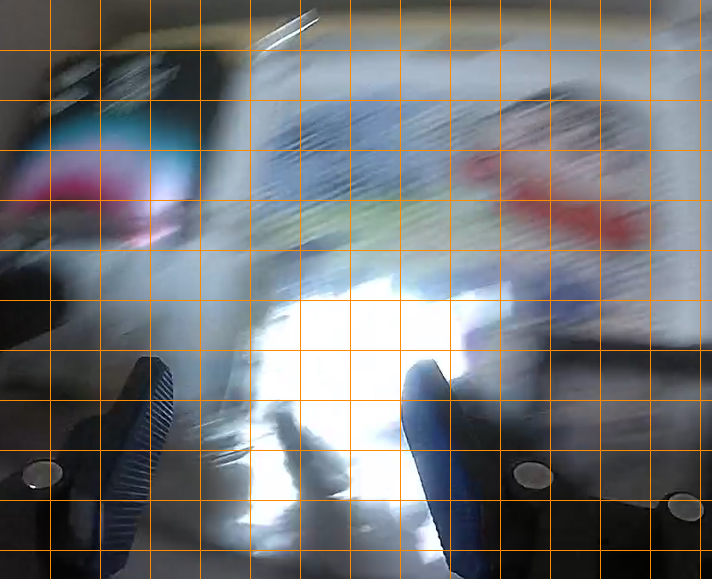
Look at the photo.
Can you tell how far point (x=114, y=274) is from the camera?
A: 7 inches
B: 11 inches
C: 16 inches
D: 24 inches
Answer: A
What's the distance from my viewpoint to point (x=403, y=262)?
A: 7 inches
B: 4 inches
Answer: A
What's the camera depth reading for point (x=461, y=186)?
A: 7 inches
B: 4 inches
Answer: A
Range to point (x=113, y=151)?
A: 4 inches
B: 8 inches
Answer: B
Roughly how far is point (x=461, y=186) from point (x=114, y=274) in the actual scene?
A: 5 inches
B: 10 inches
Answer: A
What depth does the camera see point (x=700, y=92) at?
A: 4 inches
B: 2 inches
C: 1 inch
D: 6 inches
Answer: D
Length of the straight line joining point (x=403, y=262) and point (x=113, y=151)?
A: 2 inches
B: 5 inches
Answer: B
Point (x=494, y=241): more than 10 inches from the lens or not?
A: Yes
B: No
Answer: B
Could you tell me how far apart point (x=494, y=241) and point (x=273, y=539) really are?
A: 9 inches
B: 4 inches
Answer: B
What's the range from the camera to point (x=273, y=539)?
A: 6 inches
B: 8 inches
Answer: A
